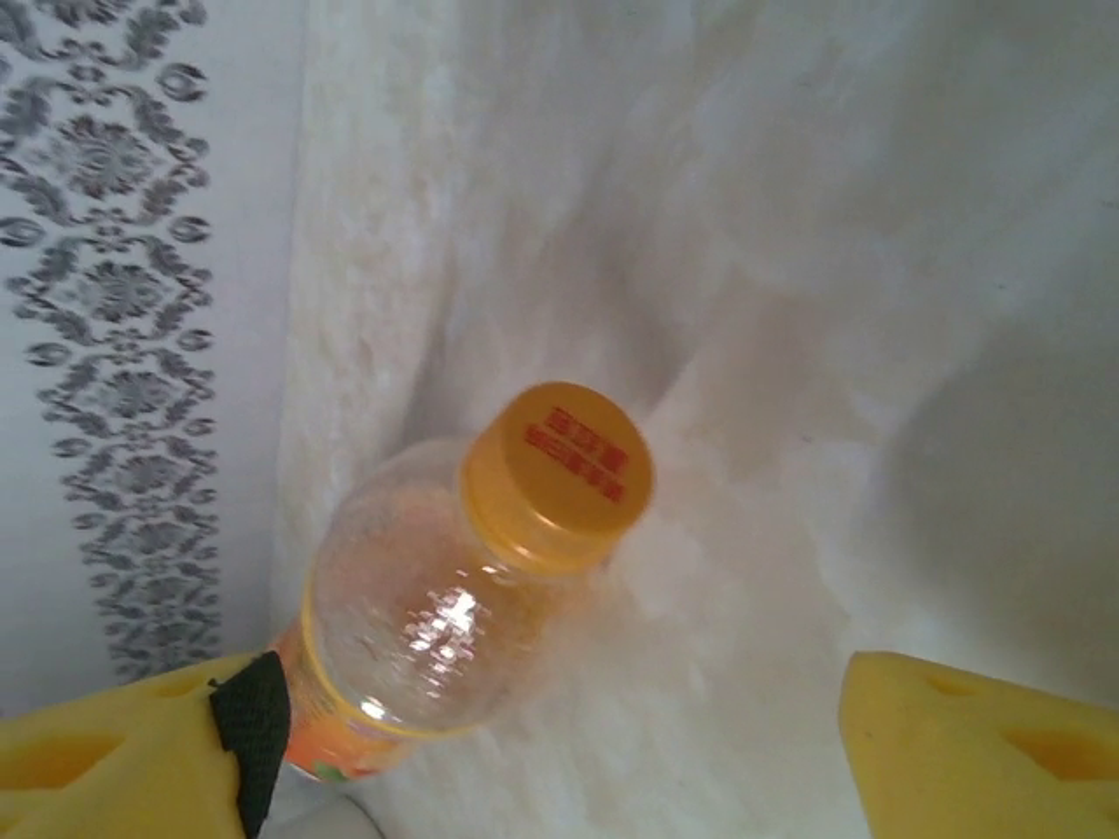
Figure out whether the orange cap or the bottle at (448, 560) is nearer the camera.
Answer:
The orange cap is closer.
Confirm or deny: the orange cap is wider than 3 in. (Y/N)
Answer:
N
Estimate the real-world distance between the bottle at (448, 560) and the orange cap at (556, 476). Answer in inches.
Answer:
I get 1.4 in.
